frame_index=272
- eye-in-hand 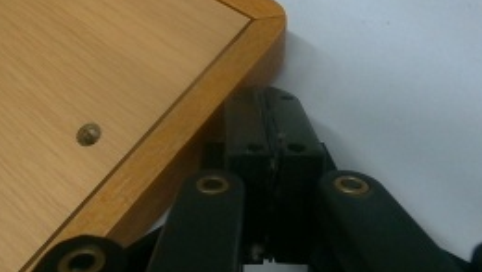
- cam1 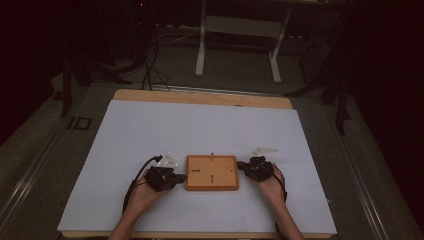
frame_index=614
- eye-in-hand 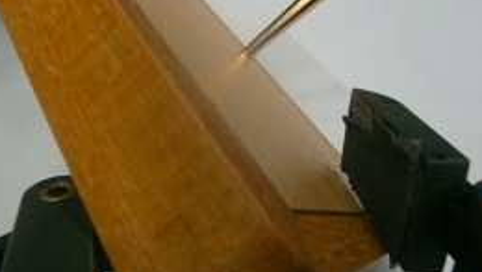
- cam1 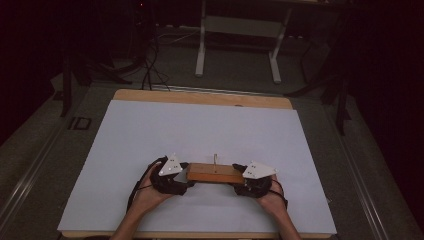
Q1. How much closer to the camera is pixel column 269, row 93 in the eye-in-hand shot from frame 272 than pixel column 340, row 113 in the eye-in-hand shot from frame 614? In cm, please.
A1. 8.8 centimeters

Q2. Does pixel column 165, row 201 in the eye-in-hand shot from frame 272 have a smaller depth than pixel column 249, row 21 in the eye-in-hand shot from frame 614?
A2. yes

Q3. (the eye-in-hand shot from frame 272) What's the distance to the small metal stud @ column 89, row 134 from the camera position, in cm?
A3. approx. 9.5 centimeters

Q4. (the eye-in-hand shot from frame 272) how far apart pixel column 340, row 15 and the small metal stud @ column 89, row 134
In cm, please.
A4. approx. 8.8 centimeters

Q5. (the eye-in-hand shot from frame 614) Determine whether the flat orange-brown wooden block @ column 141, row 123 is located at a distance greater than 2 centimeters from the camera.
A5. yes

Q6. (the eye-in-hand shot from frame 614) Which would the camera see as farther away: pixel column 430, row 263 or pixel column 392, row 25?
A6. pixel column 392, row 25

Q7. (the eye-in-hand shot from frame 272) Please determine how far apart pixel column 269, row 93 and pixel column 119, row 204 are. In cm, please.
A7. approx. 4.3 centimeters

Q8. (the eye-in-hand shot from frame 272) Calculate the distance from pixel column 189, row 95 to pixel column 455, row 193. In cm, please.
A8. approx. 7.2 centimeters

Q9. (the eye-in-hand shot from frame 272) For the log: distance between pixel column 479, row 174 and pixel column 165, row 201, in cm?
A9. approx. 8.1 centimeters

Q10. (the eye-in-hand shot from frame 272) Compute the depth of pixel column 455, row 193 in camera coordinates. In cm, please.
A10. approx. 10.7 centimeters

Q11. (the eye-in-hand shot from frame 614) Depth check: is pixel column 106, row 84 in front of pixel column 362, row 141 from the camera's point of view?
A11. yes

